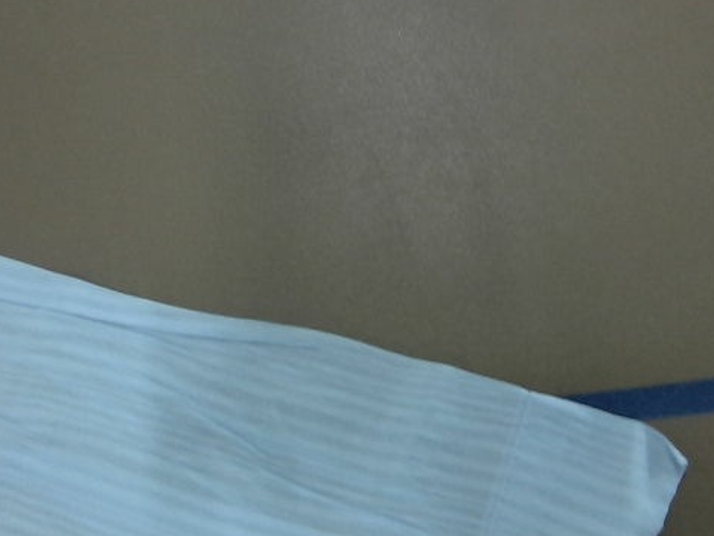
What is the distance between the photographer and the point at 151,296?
240 mm

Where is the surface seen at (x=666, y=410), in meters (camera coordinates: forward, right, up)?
(0.209, 0.093, -0.043)

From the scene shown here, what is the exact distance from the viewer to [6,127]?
0.871ft

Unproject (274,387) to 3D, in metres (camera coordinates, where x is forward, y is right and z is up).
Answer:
(0.224, -0.026, -0.037)

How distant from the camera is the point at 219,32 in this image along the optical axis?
0.267m

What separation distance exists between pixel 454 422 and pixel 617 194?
0.093m

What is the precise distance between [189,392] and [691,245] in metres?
0.167

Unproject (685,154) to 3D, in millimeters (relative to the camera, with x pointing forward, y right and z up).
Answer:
(231, 111, 38)

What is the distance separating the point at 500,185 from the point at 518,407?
74 mm

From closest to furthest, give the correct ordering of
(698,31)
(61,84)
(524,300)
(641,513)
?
(641,513), (524,300), (698,31), (61,84)

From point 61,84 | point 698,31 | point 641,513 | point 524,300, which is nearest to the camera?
point 641,513

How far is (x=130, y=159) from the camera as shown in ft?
0.838

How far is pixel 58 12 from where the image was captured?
278 mm

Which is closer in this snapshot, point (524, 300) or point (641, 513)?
point (641, 513)

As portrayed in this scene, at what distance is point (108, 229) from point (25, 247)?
3.0cm

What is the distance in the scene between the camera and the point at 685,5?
0.811ft

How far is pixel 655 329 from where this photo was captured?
216 millimetres

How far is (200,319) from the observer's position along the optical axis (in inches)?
9.22

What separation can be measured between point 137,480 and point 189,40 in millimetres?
158

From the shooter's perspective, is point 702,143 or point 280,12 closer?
point 702,143

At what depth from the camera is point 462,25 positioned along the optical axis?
0.256m

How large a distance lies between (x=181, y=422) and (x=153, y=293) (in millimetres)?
45

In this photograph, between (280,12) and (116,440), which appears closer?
(116,440)
